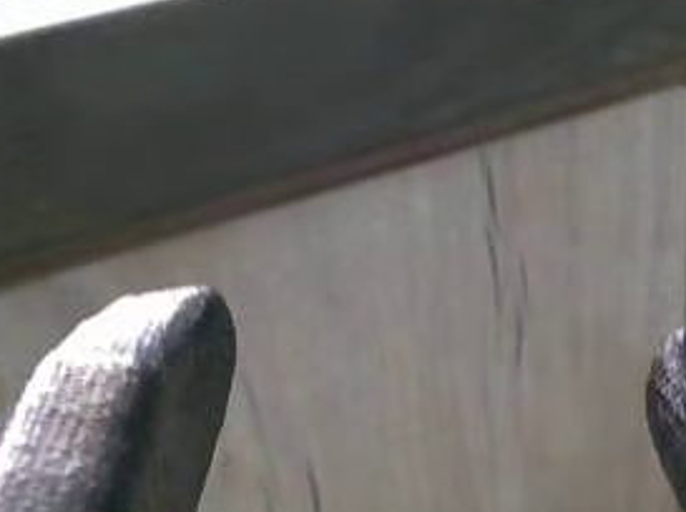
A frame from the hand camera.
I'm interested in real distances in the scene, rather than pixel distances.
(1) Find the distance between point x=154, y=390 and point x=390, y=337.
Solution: Just about 15.2 in.
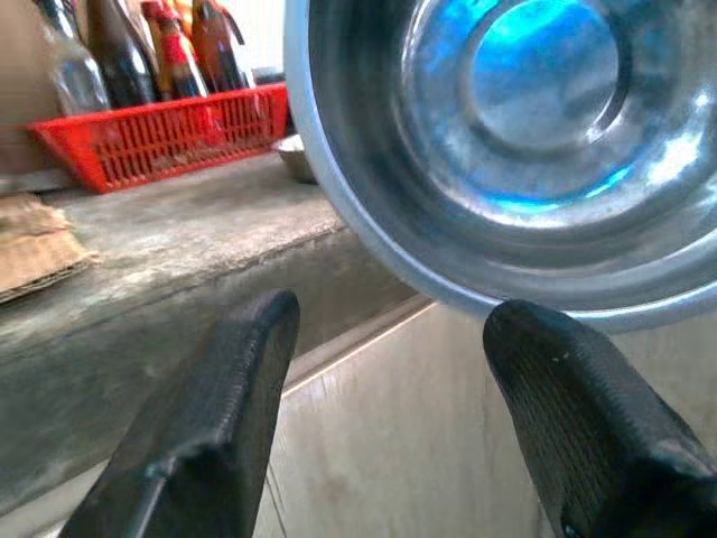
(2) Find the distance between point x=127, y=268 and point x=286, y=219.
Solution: Just about 4.2 in.
